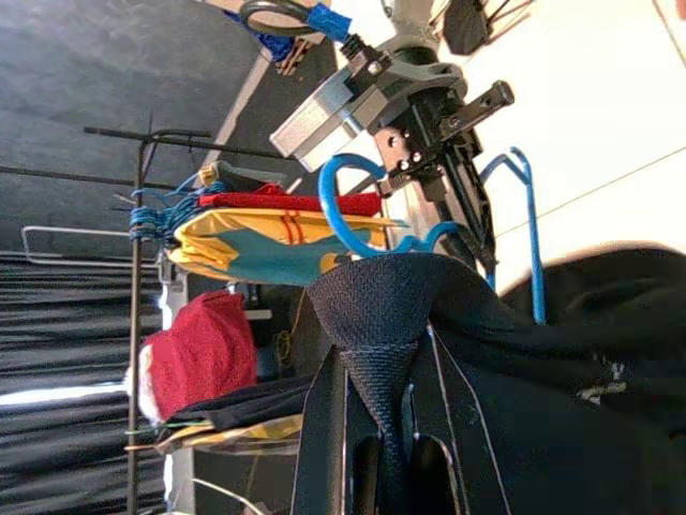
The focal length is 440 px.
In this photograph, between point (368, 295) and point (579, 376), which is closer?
point (368, 295)

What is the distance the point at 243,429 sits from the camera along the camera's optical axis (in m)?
0.800

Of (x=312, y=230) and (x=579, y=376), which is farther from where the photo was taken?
(x=312, y=230)

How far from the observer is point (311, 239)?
111.0cm

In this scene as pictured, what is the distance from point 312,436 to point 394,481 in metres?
0.015

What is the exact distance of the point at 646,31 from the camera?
35.26 inches

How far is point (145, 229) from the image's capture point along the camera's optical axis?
97.6 cm

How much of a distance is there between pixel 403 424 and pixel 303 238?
40.54 inches

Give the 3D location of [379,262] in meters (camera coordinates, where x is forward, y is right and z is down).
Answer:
(0.086, 0.007, 0.001)

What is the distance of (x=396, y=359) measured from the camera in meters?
0.078

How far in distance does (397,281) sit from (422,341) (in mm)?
12

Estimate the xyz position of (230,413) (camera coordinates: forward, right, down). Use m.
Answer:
(0.840, -0.219, 0.308)

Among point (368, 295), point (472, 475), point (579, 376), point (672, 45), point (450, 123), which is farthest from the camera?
point (672, 45)

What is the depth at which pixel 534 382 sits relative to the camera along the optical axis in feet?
0.367

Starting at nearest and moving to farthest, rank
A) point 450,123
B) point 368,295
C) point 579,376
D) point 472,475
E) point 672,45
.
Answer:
point 472,475 < point 368,295 < point 579,376 < point 450,123 < point 672,45

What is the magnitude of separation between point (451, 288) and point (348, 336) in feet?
0.098

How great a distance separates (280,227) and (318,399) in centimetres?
98.2

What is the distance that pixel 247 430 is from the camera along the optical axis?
0.792 m

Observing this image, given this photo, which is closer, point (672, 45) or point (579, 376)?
point (579, 376)

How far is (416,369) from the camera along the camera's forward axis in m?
0.078

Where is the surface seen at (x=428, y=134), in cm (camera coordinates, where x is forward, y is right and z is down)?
(22.4, 4.4, -6.2)

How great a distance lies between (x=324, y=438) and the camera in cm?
7.0
